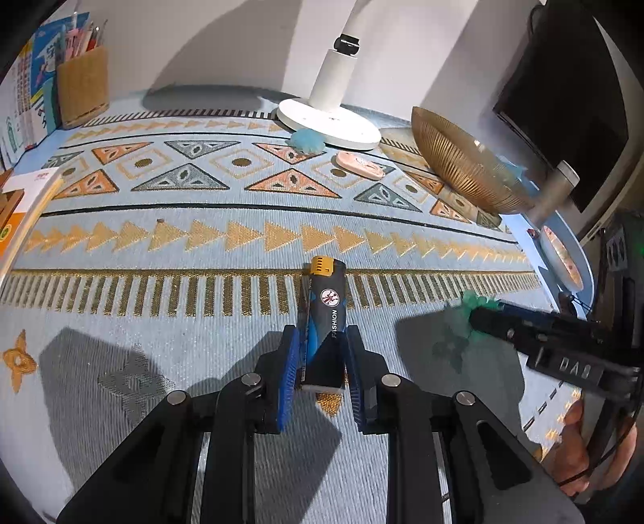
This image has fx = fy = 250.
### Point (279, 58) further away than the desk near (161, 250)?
yes

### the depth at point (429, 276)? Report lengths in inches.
7.6 inches

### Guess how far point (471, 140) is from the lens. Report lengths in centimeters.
40.3 centimeters

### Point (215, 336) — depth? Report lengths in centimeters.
11.6 centimeters

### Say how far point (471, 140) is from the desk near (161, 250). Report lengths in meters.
0.567 meters

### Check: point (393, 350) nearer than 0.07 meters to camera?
no

